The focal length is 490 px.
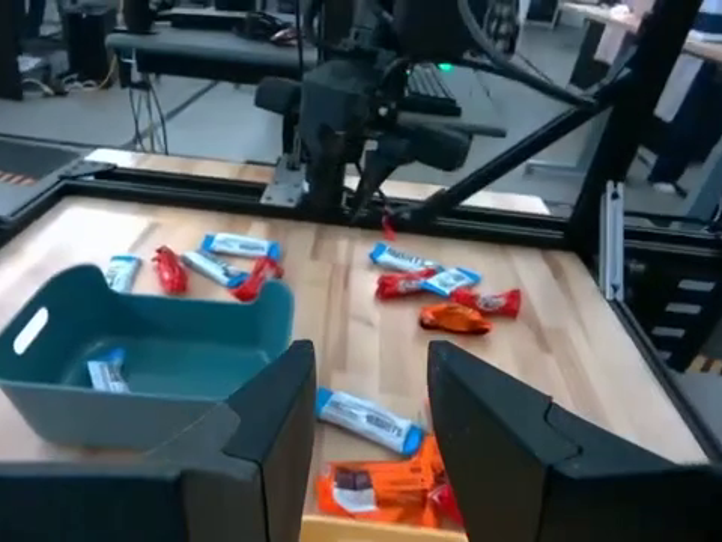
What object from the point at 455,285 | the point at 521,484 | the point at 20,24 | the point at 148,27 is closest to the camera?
the point at 521,484

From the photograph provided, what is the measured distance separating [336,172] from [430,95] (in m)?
0.443

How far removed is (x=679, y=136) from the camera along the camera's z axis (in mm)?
3095

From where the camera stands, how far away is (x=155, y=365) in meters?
0.416

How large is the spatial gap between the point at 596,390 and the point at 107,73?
4783 millimetres

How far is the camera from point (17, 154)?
269.2cm

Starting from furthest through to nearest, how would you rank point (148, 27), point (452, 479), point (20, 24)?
point (20, 24), point (148, 27), point (452, 479)

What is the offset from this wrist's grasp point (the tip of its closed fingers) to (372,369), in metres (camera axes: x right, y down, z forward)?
(0.007, 0.071, 0.345)

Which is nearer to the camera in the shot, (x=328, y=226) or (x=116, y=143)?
(x=328, y=226)

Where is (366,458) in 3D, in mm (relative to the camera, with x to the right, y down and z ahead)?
(3, 143, 372)

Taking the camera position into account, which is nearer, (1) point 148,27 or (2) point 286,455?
(2) point 286,455

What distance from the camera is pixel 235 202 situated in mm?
671

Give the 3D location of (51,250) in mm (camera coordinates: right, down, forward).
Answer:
(-364, -24, 548)

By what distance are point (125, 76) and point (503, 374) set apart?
1.131 metres

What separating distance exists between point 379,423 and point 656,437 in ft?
0.798

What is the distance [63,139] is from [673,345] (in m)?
3.353

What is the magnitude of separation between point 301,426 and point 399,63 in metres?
0.364

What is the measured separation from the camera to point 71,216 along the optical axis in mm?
617

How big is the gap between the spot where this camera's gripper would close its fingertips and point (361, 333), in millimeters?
387

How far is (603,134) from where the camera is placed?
1.996 ft

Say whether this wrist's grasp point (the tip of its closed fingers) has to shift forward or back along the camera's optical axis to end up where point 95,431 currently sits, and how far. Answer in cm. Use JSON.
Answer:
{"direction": "forward", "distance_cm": 21.4}

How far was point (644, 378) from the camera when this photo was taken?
0.491 metres

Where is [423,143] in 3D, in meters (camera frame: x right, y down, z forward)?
(0.050, -0.102, 0.398)

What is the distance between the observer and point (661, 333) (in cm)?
74.5

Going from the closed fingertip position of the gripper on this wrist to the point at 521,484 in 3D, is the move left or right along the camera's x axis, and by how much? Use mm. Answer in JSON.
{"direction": "right", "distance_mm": 19}

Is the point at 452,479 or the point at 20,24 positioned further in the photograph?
the point at 20,24

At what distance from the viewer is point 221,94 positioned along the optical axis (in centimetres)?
407.1
